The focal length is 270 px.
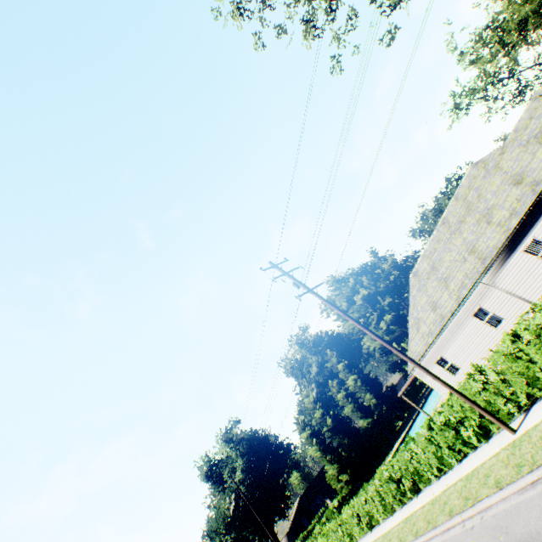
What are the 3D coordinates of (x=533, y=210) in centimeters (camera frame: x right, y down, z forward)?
(1399, -320, 1437)

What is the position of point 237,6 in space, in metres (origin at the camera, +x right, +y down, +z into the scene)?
(-1.87, -15.12, 15.58)

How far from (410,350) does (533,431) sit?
1526cm

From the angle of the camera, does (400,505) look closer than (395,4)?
No

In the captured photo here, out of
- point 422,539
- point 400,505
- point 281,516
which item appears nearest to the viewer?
point 422,539

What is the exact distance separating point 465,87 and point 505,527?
165ft

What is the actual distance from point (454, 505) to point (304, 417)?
59442mm

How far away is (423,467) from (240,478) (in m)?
40.4

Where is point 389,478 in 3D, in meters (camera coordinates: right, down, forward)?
(6.66, 11.59, 15.11)

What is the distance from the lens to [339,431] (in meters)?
40.9

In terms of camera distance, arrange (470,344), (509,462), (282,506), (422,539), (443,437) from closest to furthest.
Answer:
1. (509,462)
2. (422,539)
3. (443,437)
4. (470,344)
5. (282,506)

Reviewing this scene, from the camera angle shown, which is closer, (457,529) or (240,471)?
(457,529)

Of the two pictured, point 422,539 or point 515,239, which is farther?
point 515,239

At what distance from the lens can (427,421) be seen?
12911 millimetres

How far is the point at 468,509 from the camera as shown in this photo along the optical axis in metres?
8.58

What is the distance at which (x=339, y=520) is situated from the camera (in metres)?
20.0

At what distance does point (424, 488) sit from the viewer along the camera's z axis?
44.9 feet

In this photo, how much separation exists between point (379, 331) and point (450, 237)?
32.6 metres

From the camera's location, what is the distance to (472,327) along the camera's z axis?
1818 cm

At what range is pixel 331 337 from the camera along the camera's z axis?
65.5 metres

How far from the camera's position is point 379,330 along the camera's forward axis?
49419 millimetres

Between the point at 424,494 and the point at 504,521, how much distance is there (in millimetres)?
7703

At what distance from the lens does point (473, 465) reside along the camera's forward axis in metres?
10.3
